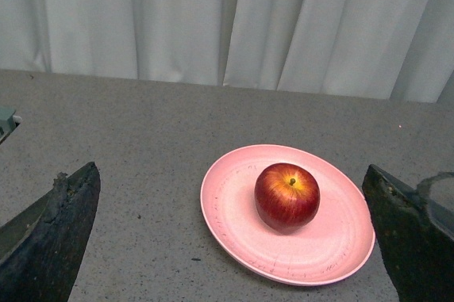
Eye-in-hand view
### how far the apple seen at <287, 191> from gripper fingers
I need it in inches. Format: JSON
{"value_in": 11.6}

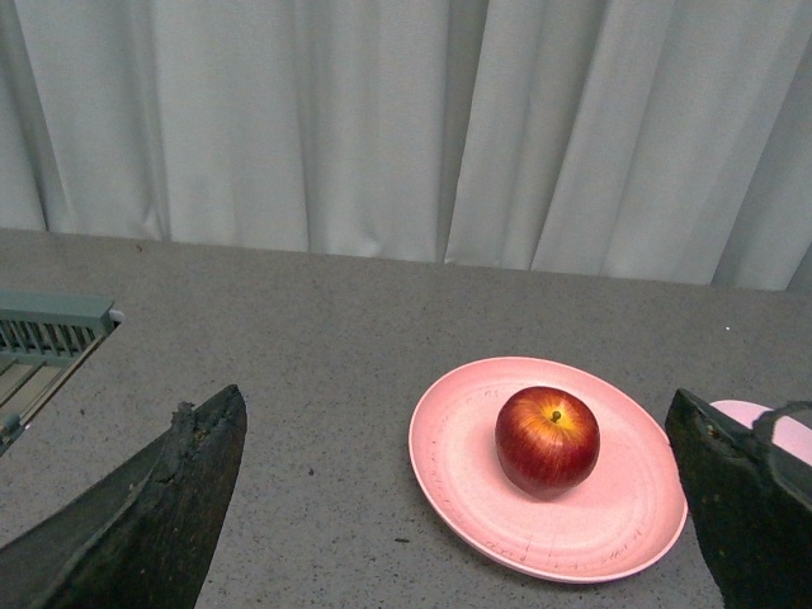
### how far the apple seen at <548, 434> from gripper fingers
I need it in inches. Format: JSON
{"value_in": 11.6}

